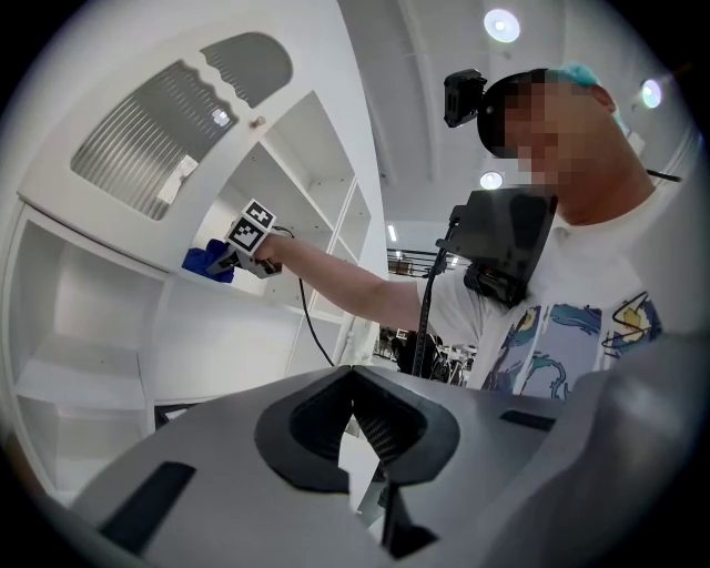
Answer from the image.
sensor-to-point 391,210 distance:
5.14 meters
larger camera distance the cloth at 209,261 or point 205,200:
the cloth at 209,261
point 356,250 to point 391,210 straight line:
5.00 meters
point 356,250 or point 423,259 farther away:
point 423,259
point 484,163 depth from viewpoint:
2.78 meters
